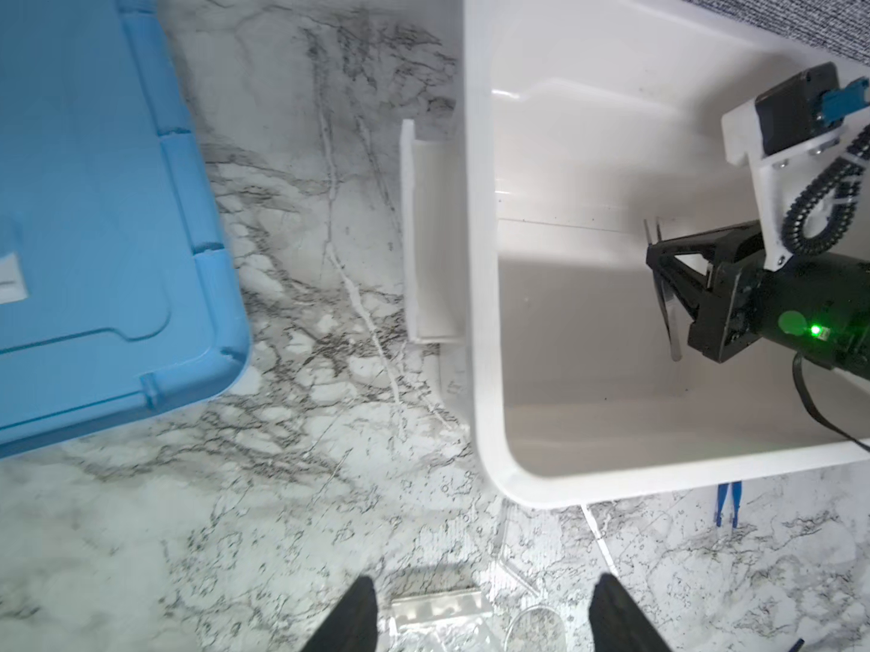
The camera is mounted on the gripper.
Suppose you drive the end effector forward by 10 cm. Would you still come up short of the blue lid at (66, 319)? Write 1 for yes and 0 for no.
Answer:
1
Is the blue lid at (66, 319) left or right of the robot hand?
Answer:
left
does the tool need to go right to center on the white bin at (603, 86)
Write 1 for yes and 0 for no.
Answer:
1
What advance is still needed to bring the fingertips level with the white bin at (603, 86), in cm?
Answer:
~22.9 cm
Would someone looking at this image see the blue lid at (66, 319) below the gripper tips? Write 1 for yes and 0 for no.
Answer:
0
